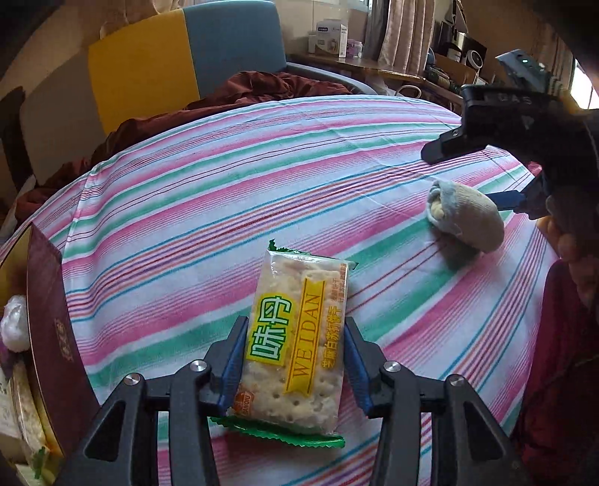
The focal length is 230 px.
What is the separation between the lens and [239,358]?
88 millimetres

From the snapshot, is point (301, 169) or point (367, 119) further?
point (367, 119)

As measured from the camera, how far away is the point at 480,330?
121 millimetres

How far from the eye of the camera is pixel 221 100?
398 millimetres

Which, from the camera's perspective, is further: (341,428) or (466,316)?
(466,316)

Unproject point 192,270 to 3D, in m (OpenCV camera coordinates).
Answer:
(-0.069, 0.006, 0.146)

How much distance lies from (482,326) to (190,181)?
0.285 meters

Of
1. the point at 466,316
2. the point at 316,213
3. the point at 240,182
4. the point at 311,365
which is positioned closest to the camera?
the point at 311,365

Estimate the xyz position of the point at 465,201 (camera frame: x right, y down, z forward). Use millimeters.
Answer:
(137, -48, 143)

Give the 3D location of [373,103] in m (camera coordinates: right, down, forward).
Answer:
(0.163, -0.324, 0.371)

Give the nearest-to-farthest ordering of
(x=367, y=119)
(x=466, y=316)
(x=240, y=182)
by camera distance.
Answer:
1. (x=466, y=316)
2. (x=240, y=182)
3. (x=367, y=119)

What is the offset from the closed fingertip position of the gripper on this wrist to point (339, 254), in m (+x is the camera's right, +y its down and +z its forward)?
(0.032, -0.039, 0.027)

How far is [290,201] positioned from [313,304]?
10.7 centimetres

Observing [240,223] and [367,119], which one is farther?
[367,119]

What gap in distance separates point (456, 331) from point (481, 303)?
4.0cm

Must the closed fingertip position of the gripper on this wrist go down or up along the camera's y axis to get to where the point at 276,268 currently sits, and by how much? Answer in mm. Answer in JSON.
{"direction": "up", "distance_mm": 31}

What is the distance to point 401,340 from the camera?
0.122 m

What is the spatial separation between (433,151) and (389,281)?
102 millimetres

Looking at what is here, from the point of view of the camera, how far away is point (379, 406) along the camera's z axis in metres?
0.061

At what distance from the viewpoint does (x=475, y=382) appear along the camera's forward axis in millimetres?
101

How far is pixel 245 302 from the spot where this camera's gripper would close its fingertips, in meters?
0.031

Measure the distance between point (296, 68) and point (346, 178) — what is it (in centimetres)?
80.6

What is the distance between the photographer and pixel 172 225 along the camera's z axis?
6.65 inches

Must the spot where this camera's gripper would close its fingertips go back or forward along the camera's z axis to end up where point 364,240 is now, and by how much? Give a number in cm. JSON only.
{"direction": "forward", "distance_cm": 3.5}

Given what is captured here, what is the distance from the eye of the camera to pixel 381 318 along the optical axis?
131mm

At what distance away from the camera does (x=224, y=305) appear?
5.22 inches

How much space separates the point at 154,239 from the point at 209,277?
0.065m
